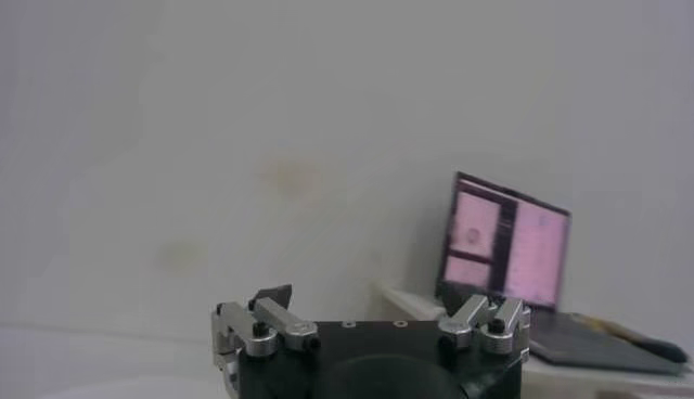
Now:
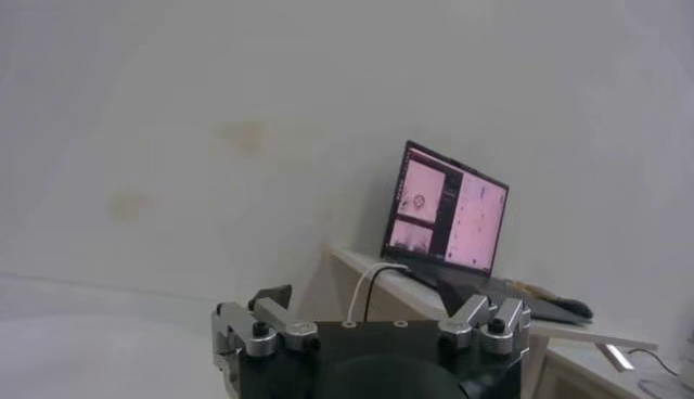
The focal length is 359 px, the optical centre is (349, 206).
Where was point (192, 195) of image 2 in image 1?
[239, 241]
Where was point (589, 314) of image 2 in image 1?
[682, 359]
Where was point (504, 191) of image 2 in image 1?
[565, 218]
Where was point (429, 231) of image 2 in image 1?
[486, 266]
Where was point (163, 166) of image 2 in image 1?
[210, 214]
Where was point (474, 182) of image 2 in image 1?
[531, 211]
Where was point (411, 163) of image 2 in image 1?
[462, 195]
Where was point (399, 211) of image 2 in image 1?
[452, 247]
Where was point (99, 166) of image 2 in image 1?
[150, 218]
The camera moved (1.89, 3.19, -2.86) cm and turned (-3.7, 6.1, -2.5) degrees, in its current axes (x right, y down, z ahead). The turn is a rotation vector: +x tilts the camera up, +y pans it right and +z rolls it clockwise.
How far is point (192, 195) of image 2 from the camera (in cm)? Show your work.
In image 1: (239, 241)
Lens distortion: small
Without the rotation = (239, 241) rotated by (3.7, -6.1, 2.5) degrees = (195, 213)
Parallax in y = 213 - 195 = 18 px
Pixels from centre = 213 - 206 = 7 px
Depth = (focal length × move down - pixels from centre × move ahead) / parallax = (359 × 3.19 - 7 × (-2.86)) / 18 = (1145.21 - (-20.02)) / 18 = 1165.23 / 18 = 64.7 cm
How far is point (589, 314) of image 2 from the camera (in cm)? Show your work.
In image 1: (682, 359)
Lens distortion: small
Without the rotation = (682, 359) rotated by (3.7, -6.1, 2.5) degrees = (605, 333)
Parallax in y = 333 - 314 = 19 px
Pixels from centre = 333 - 206 = 127 px
Depth = (focal length × move down - pixels from centre × move ahead) / parallax = (359 × 3.19 - 127 × (-2.86)) / 19 = (1145.21 - (-363.22)) / 19 = 1508.43 / 19 = 79.4 cm
